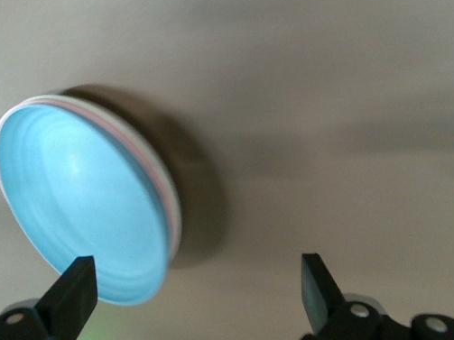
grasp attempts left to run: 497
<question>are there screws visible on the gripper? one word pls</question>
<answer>Yes</answer>
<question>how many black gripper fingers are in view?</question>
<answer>two fingers</answer>
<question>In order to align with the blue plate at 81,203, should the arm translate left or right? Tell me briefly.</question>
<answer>Hmm, left.</answer>
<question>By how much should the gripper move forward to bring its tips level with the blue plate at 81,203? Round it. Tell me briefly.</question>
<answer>7 in in the pointing direction.</answer>
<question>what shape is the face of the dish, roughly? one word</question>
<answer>Round</answer>
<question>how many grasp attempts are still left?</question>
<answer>There are 497 grasp attempts left.</answer>
